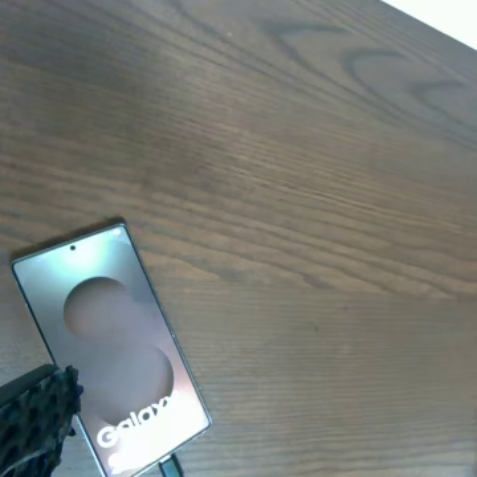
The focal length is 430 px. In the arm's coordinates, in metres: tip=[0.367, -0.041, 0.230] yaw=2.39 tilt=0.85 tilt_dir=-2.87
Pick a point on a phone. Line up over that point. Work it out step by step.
Phone: pixel (84, 282)
Where the gripper would land: (100, 358)
Offset right in the picture ≈ -0.016 m
Offset up in the picture ≈ 0.049 m
Picture right, in the arm's axes = (cos(yaw), sin(yaw)) = (cos(2.39), sin(2.39)) = (-0.731, 0.683)
Picture up, in the arm's axes = (-sin(yaw), cos(yaw)) = (-0.683, -0.731)
Move = offset right × picture right + offset up × picture up = -0.016 × (-0.731, 0.683) + 0.049 × (-0.683, -0.731) = (-0.022, -0.047) m
Goal = tip + move = (0.367, -0.041) + (-0.022, -0.047) = (0.345, -0.088) m
Length of the move = √((-0.022)² + (-0.047)²) = 0.052 m
Lined up before the move (within 0.02 m)? 0.052 ≥ 0.02, so no
